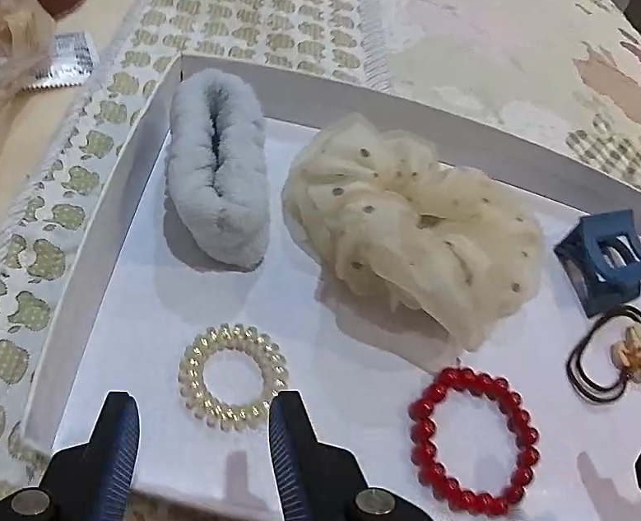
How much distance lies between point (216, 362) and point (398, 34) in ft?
0.969

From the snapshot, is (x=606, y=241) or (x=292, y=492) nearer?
(x=292, y=492)

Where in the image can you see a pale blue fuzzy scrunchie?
(219, 169)

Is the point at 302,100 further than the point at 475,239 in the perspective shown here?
Yes

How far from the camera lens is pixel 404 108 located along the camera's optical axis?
0.268 m

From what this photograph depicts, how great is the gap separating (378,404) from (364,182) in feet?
0.309

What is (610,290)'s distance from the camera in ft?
0.851

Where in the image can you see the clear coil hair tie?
(233, 375)

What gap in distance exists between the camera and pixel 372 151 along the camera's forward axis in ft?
0.765

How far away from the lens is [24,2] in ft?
0.727

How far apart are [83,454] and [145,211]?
15.3 centimetres

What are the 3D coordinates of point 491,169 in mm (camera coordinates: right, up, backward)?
(104, 53, -290)

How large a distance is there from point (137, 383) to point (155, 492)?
0.045m

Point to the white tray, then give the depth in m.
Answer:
(359,411), 0.198 m

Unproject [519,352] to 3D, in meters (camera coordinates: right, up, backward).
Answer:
(0.099, -0.043, -0.233)

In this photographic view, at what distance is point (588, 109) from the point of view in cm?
39.1

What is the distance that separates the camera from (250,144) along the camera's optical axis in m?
0.205

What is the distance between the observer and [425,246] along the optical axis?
0.199m

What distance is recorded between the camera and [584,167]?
0.927 ft

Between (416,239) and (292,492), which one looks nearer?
(292,492)
